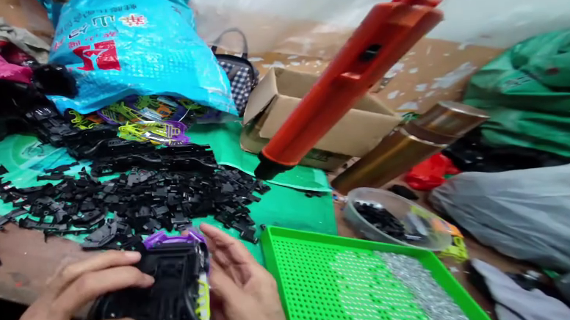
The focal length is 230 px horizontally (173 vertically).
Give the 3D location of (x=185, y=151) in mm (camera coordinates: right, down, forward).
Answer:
(-191, -25, 442)

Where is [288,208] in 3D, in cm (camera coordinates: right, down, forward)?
(0.3, 11.6, 46.5)

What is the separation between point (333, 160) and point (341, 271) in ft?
1.01

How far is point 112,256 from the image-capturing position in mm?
134

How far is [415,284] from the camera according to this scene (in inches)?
17.08

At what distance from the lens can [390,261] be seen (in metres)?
0.45

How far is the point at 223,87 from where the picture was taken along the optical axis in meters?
0.54

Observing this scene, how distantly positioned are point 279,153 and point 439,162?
671mm

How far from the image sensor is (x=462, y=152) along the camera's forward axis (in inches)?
36.69

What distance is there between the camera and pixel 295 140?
253 millimetres

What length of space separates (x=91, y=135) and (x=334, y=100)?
1.360ft

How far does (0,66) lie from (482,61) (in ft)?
3.96

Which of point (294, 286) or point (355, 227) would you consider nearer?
point (294, 286)

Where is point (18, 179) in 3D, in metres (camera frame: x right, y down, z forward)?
(-0.401, 0.043, 0.228)

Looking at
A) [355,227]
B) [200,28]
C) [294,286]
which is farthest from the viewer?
[200,28]

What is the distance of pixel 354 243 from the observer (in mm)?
437

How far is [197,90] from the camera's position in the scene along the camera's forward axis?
1.514 feet

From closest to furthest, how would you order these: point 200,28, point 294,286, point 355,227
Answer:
point 294,286 < point 355,227 < point 200,28

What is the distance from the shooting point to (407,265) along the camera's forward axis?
1.503 ft

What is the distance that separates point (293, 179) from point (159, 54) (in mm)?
453

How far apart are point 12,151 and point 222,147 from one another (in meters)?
0.44
